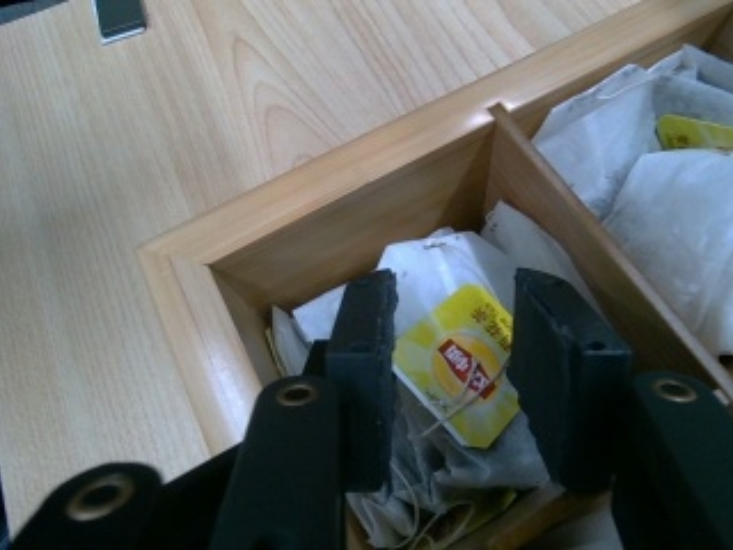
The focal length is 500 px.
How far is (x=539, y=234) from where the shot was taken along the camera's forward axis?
0.11 metres

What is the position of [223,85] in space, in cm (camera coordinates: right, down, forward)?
(-6.1, -8.1, 21.9)

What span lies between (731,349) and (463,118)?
7.1 centimetres

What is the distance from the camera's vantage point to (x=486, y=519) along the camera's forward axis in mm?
95

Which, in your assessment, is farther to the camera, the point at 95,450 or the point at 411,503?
the point at 95,450

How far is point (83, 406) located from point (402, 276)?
0.404 feet

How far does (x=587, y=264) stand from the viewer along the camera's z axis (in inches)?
3.86

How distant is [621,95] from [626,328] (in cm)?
5.7

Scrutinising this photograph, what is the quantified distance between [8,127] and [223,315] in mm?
194

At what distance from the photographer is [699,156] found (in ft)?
0.35

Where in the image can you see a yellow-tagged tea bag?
[459,358]

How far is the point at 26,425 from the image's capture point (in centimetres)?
17.0

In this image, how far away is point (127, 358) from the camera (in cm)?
17.5

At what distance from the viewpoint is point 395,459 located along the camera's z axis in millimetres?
103

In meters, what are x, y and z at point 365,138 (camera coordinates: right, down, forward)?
(0.000, -0.029, 0.105)

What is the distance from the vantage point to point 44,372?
177mm

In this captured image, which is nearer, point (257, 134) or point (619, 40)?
point (619, 40)

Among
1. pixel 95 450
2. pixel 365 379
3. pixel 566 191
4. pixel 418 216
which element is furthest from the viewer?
pixel 95 450
